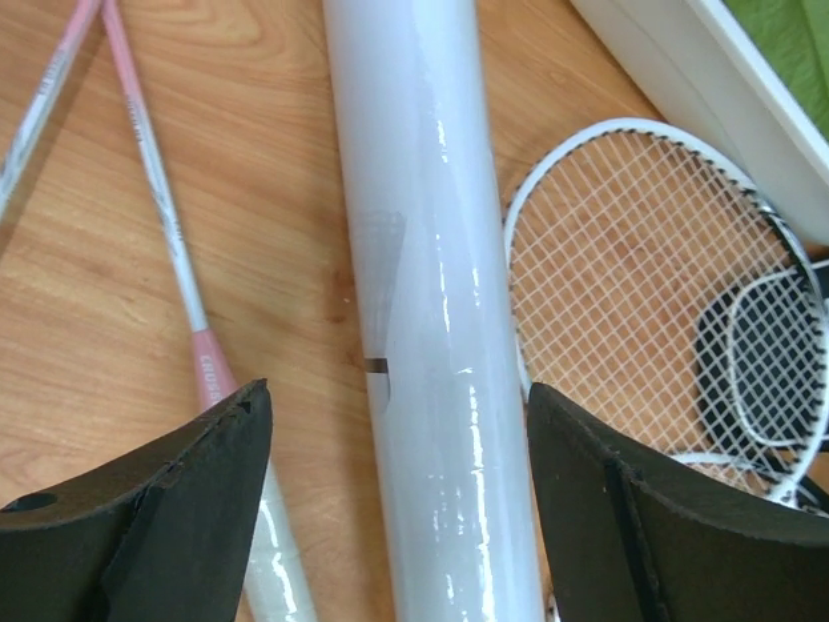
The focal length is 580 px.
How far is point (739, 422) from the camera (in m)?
0.335
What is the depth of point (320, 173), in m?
0.268
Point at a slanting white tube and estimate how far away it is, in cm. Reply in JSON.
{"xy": [430, 307], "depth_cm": 21.9}
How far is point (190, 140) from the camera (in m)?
0.248
